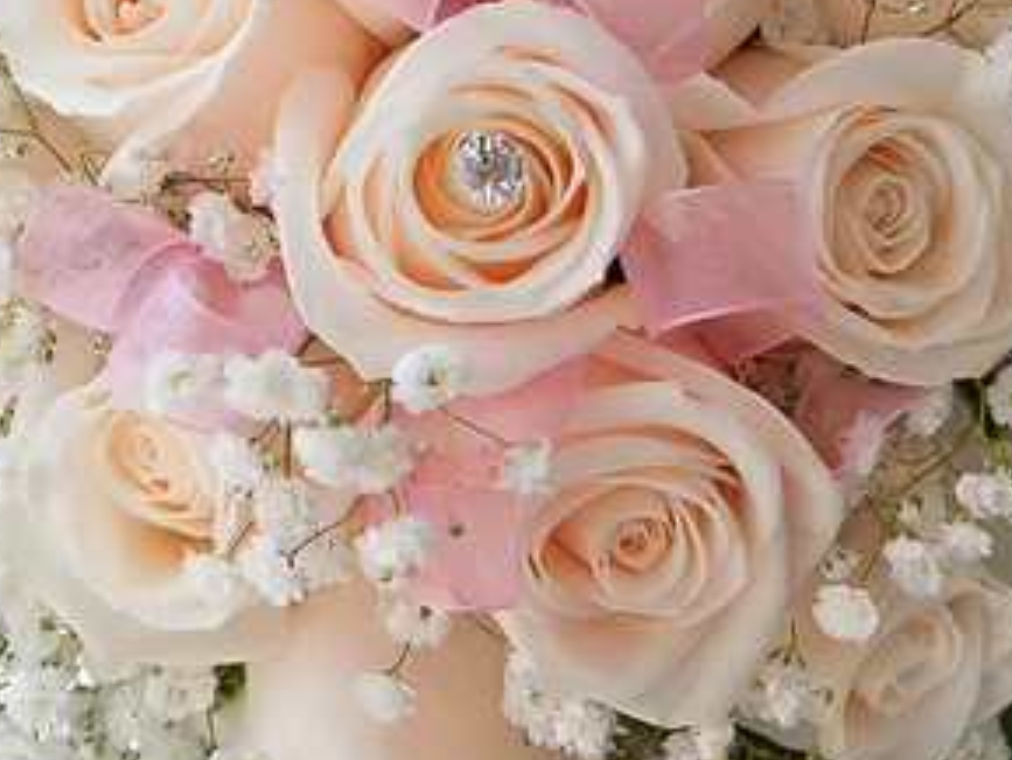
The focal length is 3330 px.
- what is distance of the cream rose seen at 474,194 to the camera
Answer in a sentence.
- The distance between the lens and the cream rose seen at 474,194 is 431 mm.
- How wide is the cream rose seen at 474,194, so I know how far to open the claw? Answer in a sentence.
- The cream rose seen at 474,194 is roughly 54 mm across.
